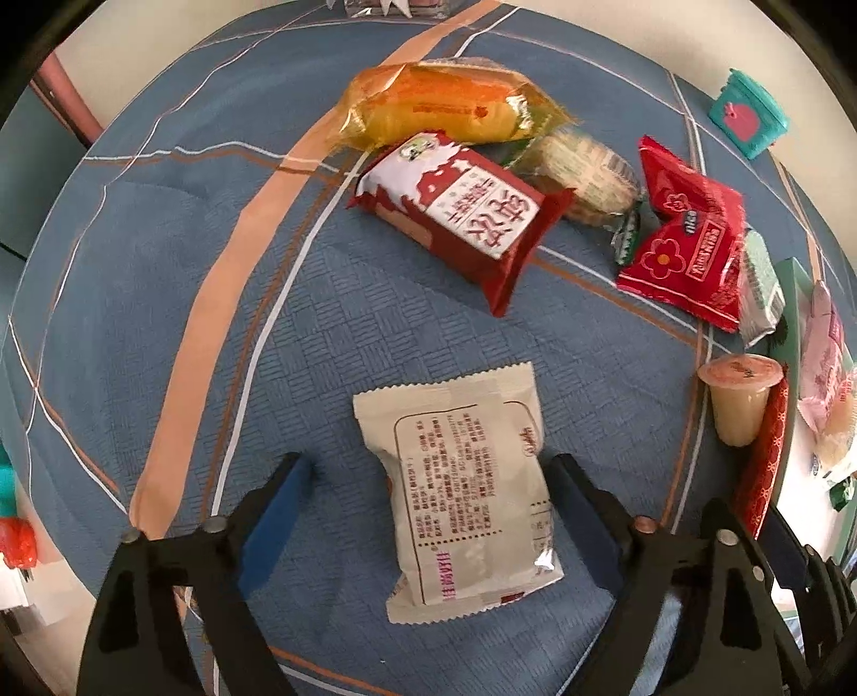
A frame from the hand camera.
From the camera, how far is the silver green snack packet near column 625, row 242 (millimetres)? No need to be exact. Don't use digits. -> One hundred twenty-one millimetres
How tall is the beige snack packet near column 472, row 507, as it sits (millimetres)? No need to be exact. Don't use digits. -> Twenty-four millimetres
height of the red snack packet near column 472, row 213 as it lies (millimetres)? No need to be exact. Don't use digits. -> Twenty-three millimetres
